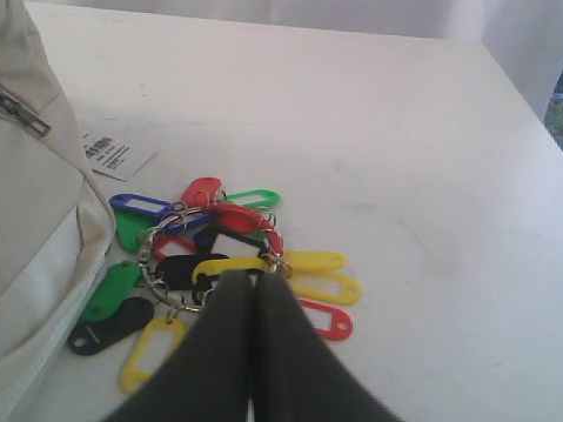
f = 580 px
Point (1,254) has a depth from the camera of 28.7 cm.
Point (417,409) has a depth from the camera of 30.4 cm.
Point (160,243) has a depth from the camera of 37.4 cm.
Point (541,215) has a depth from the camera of 44.0 cm.
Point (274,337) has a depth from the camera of 9.2 cm.
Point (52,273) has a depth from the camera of 30.3 cm.
